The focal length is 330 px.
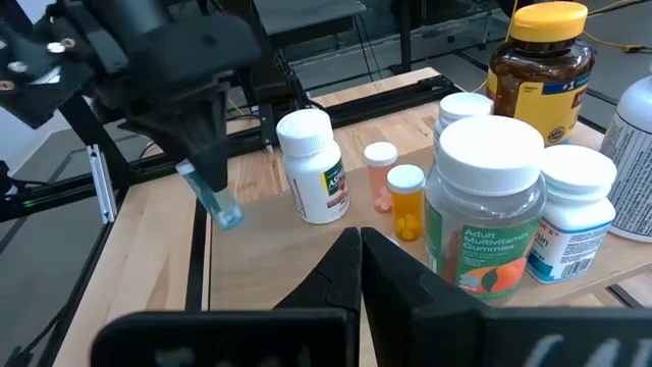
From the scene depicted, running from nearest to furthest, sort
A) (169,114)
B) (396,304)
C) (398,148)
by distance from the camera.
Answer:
(396,304) → (169,114) → (398,148)

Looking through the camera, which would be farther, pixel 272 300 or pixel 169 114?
pixel 272 300

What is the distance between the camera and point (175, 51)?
0.175 metres

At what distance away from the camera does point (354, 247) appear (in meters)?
0.087

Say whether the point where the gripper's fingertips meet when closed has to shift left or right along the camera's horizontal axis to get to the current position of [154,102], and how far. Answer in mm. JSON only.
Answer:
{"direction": "left", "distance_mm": 117}

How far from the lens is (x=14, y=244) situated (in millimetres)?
1994

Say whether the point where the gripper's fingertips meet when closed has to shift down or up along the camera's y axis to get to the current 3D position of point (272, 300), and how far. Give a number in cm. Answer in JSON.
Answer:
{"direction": "down", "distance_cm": 7.0}

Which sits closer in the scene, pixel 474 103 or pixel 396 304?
pixel 396 304

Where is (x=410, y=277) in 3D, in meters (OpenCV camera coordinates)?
(0.016, 0.020, 0.070)

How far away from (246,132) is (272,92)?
0.458 feet

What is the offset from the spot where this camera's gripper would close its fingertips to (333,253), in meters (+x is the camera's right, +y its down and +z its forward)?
(-0.010, -0.001, -0.027)

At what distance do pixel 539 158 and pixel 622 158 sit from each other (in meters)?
0.105

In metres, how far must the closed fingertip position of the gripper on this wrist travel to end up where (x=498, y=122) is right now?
0.114

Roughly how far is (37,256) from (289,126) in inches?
91.28

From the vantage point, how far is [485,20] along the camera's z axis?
11.525 feet

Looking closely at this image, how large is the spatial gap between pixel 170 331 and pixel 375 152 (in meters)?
0.245

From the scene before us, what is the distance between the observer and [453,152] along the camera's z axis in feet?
0.534

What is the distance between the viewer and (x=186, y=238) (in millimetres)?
536

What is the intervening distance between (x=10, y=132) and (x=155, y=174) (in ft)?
10.413

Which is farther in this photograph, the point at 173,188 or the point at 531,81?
the point at 173,188

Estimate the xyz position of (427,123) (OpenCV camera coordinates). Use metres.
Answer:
(0.193, -0.122, 0.670)

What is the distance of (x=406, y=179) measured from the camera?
0.234 metres

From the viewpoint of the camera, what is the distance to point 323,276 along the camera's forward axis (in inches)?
2.75

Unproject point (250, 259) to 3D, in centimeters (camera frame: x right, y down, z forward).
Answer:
(-7.1, 6.5, 28.4)

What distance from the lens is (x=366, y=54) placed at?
11.123 ft

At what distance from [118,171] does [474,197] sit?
2.375 feet

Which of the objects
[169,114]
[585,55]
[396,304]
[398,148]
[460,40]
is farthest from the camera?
[460,40]
